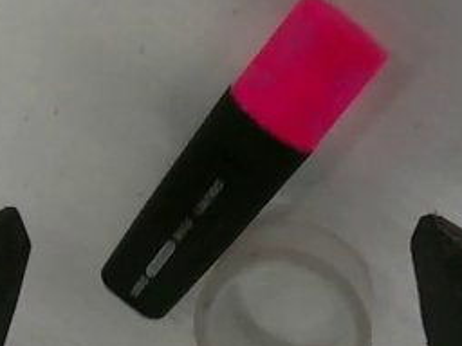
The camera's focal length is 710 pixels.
The span of the pink highlighter from edge to edge is 2.6 cm.
